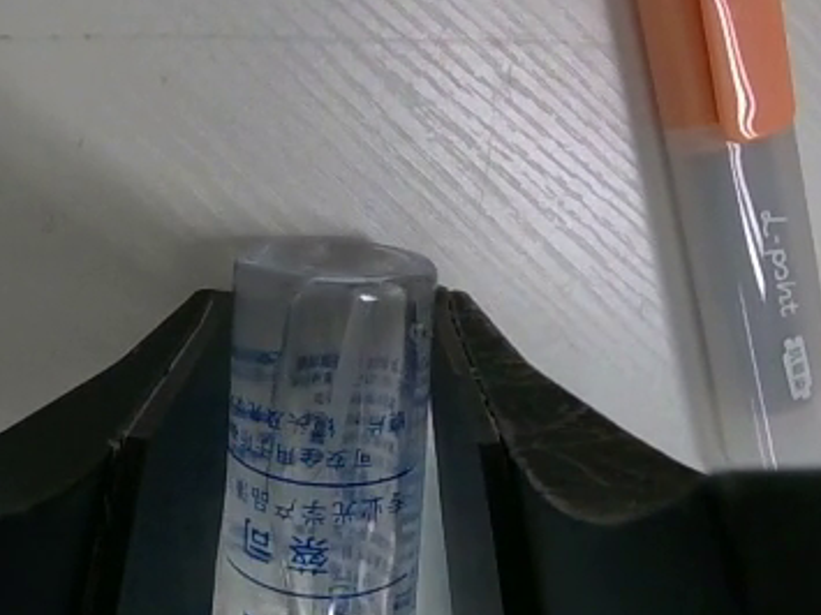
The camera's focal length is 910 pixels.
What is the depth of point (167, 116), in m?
0.144
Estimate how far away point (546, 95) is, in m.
0.160
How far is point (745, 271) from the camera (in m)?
0.164
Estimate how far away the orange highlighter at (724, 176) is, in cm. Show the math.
Real span ≈ 2.2 cm
Endpoints: (673, 185), (798, 164)
Apparent span = √((798 − 673)² + (185 − 164)²) = 127 px
Depth = focal length × real span ÷ apparent span = 910 × 2.2 ÷ 127 = 15.8 cm
